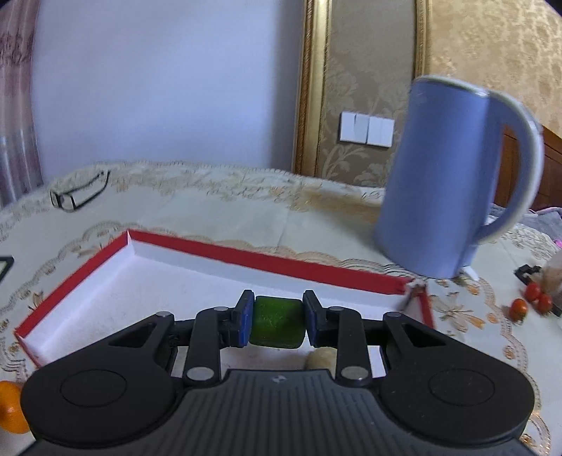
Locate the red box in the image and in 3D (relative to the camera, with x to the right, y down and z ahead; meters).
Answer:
[246,258], at (-0.031, 0.023, 0.248)

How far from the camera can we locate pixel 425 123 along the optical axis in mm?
233

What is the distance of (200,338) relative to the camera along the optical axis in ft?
0.240

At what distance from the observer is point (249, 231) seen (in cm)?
34.8

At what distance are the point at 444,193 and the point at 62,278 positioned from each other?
0.441 metres

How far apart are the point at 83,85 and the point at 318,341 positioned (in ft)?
3.909

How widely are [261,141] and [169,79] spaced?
0.403m

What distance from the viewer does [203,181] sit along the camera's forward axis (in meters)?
0.498

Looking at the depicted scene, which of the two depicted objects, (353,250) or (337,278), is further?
(353,250)

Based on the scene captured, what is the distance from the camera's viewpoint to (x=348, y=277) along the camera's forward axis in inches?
9.05

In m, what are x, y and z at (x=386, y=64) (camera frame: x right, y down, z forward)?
(0.326, -0.513, 0.621)

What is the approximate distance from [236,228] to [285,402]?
0.315 metres

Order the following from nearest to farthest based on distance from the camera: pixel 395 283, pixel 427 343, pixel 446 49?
pixel 427 343 < pixel 395 283 < pixel 446 49

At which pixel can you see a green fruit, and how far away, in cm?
(276,326), 12.6 cm

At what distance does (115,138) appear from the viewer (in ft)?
2.713

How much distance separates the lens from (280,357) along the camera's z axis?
7.26 inches

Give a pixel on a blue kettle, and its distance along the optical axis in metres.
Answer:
[453,176], 0.226 metres

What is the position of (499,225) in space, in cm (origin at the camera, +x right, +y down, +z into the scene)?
(23.3, -1.0, 20.4)

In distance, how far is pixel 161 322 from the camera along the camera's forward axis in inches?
3.23

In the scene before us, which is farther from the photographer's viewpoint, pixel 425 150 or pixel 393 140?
pixel 393 140
